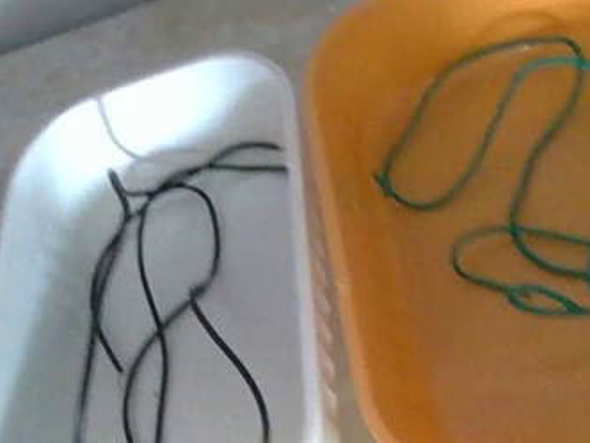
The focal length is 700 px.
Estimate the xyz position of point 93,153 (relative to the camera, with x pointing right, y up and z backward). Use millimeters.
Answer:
(-112, 37, -397)

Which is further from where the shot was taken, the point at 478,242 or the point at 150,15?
the point at 150,15

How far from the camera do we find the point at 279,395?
0.32 m

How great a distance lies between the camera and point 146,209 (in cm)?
41.2

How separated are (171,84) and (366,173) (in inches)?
4.46

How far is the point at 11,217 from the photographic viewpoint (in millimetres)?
363

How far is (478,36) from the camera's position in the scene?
14.50 inches

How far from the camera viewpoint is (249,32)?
1.550 ft

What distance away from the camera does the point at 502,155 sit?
347 mm

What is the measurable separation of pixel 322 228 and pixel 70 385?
6.46 inches

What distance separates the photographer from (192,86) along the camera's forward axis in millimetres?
377

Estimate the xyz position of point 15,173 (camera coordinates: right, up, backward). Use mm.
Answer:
(-148, 25, -376)

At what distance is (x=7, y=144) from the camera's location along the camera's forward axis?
1.662 feet

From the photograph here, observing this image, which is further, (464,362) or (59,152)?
(59,152)

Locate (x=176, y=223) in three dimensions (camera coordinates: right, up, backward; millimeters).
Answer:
(-67, -2, -402)

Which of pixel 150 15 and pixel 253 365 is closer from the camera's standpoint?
pixel 253 365

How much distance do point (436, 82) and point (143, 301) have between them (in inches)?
7.68

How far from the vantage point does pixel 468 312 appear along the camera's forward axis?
311 mm

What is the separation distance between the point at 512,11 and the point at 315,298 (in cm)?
18.7

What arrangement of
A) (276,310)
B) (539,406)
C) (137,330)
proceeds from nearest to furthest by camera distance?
(539,406) → (276,310) → (137,330)

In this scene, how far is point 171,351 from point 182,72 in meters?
0.14

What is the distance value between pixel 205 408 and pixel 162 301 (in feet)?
0.23

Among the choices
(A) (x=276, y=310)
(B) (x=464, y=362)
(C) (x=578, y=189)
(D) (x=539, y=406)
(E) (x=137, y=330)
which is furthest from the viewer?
(E) (x=137, y=330)
